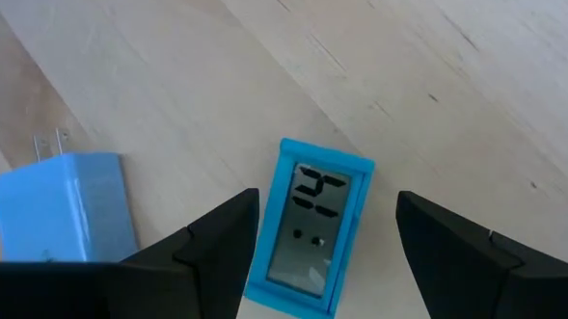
[request] If the light blue block at [62, 213] tows the grey display behind it, which way is the pair heading in the image, right or left?
[reply] left
[request] To pan the camera from the light blue block at [62, 213] toward the grey display, which way should it turn, left or right?
[reply] right
